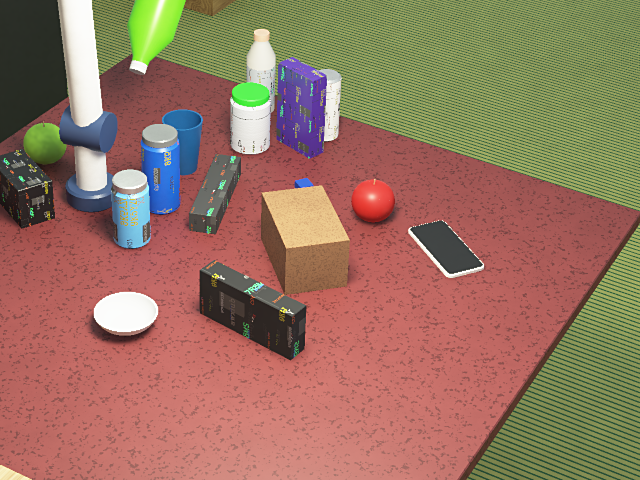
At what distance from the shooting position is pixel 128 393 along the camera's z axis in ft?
7.067

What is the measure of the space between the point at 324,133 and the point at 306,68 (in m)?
0.151

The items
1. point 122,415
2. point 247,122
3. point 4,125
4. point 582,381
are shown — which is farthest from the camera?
point 4,125

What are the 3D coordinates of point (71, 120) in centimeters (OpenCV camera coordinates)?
(-42.4, -20.4, 245.7)

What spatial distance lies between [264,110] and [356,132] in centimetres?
22.1

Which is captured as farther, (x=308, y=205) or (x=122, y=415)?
(x=308, y=205)

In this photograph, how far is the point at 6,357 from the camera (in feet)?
7.250

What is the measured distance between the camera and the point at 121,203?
2394 millimetres

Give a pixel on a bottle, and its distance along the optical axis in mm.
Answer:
(262, 63), 2767 mm

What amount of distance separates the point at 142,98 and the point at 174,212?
0.408 metres

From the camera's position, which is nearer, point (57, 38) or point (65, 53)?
point (65, 53)

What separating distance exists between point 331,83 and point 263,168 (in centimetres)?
20.3

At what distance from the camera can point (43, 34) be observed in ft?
12.879

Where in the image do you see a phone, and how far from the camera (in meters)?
(446,249), 2.474 meters

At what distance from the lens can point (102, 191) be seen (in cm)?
252.9

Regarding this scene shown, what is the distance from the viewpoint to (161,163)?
8.104 feet

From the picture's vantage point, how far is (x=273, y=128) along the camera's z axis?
2.794 metres

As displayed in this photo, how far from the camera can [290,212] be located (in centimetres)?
239.2

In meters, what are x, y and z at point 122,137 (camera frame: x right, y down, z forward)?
(-0.377, -0.195, 2.744)
